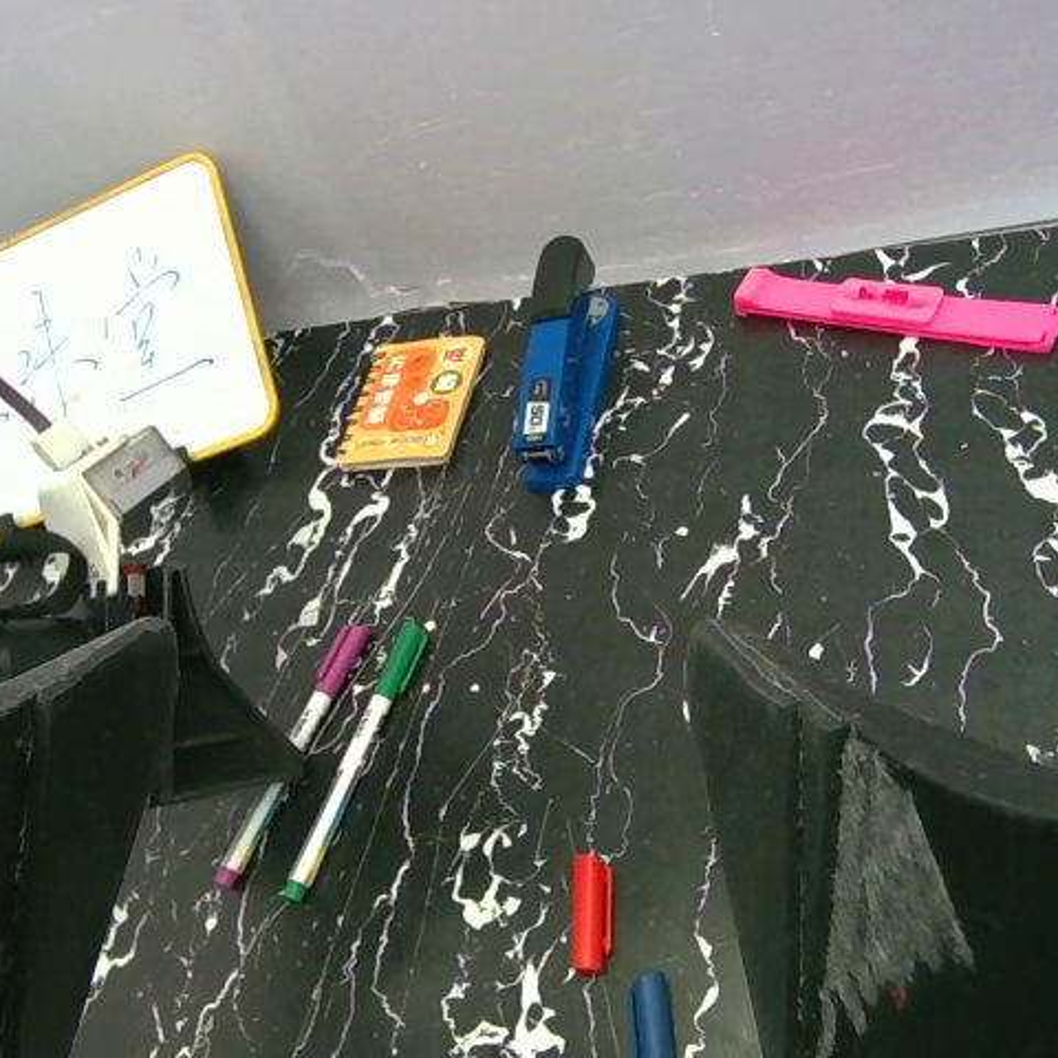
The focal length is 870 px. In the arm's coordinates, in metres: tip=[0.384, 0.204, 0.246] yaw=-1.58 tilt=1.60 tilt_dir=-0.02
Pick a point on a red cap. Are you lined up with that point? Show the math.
Red cap: pixel (591, 871)
Going straight down, the gripper lands at: (707, 967)
Offset right in the image: about -0.035 m
Offset up in the image: about 0.036 m
Image right, in the arm's axes = (cos(yaw), sin(yaw)) = (cos(-1.58), sin(-1.58)) = (-0.009, -1.000)
Image up, in the arm's axes = (-sin(yaw), cos(yaw)) = (1.000, -0.009)
Move = offset right * image right + offset up * image up = -0.035 * (-0.009, -1.000) + 0.036 * (1.000, -0.009) = (0.036, 0.035) m
Target = tip + move = (0.384, 0.204) + (0.036, 0.035) = (0.420, 0.239) m
Length of the move = sqrt(0.036^2 + 0.035^2) = 0.050 m
Lined up (within 0.02 m)? 0.050 >= 0.02, so no
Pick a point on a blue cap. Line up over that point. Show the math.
Blue cap: pixel (655, 986)
Going straight down, the gripper lands at: (707, 967)
Offset right in the image: about -0.018 m
Offset up in the image: about -0.006 m
Image right, in the arm's axes = (cos(yaw), sin(yaw)) = (cos(-1.58), sin(-1.58)) = (-0.009, -1.000)
Image up, in the arm's axes = (-sin(yaw), cos(yaw)) = (1.000, -0.009)
Move = offset right * image right + offset up * image up = -0.018 * (-0.009, -1.000) + (-0.006) * (1.000, -0.009) = (-0.006, 0.018) m
Target = tip + move = (0.384, 0.204) + (-0.006, 0.018) = (0.378, 0.222) m
Length of the move = sqrt((-0.006)^2 + 0.018^2) = 0.019 m
Lined up already (within 0.02 m)? 0.019 < 0.02, so yes
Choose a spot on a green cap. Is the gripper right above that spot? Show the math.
Green cap: pixel (404, 655)
Going straight down, the gripper lands at: (707, 967)
Offset right in the image: about -0.119 m
Offset up in the image: about 0.155 m
Image right, in the arm's axes = (cos(yaw), sin(yaw)) = (cos(-1.58), sin(-1.58)) = (-0.009, -1.000)
Image up, in the arm's axes = (-sin(yaw), cos(yaw)) = (1.000, -0.009)
Move = offset right * image right + offset up * image up = -0.119 * (-0.009, -1.000) + 0.155 * (1.000, -0.009) = (0.156, 0.118) m
Target = tip + move = (0.384, 0.204) + (0.156, 0.118) = (0.540, 0.322) m
Length of the move = sqrt(0.156^2 + 0.118^2) = 0.196 m
Lined up (within 0.02 m)? 0.196 >= 0.02, so no
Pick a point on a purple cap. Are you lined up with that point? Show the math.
Purple cap: pixel (351, 640)
Going straight down, the gripper lands at: (707, 967)
Offset right in the image: about -0.151 m
Offset up in the image: about 0.173 m
Image right, in the arm's axes = (cos(yaw), sin(yaw)) = (cos(-1.58), sin(-1.58)) = (-0.009, -1.000)
Image up, in the arm's axes = (-sin(yaw), cos(yaw)) = (1.000, -0.009)
Move = offset right * image right + offset up * image up = -0.151 * (-0.009, -1.000) + 0.173 * (1.000, -0.009) = (0.174, 0.149) m
Target = tip + move = (0.384, 0.204) + (0.174, 0.149) = (0.558, 0.353) m
Length of the move = sqrt(0.174^2 + 0.149^2) = 0.229 m
Lined up (within 0.02 m)? 0.229 >= 0.02, so no
